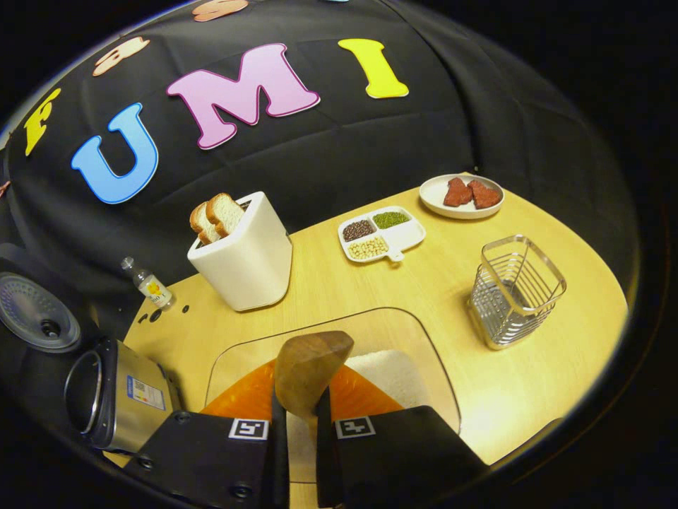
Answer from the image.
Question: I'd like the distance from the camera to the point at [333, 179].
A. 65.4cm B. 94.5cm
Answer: A. 65.4cm

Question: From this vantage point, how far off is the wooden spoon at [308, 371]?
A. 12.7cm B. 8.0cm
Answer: B. 8.0cm

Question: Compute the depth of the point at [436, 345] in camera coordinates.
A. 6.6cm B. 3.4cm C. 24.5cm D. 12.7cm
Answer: C. 24.5cm

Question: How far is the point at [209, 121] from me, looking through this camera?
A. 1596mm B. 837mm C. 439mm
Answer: C. 439mm

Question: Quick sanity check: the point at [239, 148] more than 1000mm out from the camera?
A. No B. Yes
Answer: A. No

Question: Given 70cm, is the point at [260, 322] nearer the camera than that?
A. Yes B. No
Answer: A. Yes

